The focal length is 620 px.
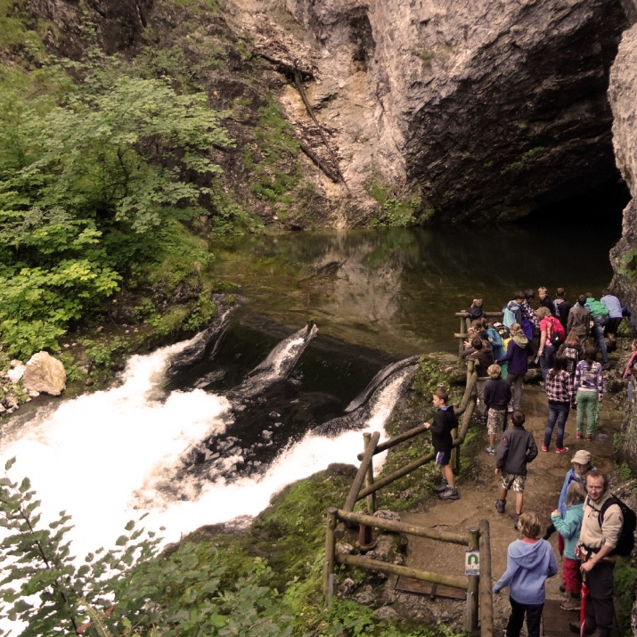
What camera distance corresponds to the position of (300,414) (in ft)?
37.2

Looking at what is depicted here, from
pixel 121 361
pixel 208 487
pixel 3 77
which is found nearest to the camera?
pixel 208 487

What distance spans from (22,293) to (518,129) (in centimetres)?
1716

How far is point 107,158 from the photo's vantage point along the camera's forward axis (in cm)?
1506

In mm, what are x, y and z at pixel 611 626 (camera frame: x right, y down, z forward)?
(2420, 2545, 5063)

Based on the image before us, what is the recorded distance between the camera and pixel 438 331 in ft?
46.2

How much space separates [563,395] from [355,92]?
21837 millimetres

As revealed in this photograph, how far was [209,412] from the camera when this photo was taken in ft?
38.5

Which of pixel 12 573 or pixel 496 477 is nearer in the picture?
pixel 12 573

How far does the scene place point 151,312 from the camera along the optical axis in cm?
1438

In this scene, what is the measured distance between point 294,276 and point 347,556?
12720mm

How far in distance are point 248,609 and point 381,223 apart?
23.2 metres

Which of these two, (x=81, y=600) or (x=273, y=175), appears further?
(x=273, y=175)

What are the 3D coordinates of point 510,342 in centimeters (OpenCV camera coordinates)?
(276, 35, 881)

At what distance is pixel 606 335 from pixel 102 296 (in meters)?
10.8

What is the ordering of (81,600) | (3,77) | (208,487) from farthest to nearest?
(3,77) → (208,487) → (81,600)

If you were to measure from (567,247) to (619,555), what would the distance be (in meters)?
20.2

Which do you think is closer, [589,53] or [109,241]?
[109,241]

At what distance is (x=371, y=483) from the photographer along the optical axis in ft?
24.1

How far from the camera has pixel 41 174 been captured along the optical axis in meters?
14.6

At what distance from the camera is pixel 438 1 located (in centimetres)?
2018

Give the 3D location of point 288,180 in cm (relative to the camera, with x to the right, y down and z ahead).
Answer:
(-125, -575, 2571)

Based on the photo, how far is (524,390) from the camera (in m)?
10.7
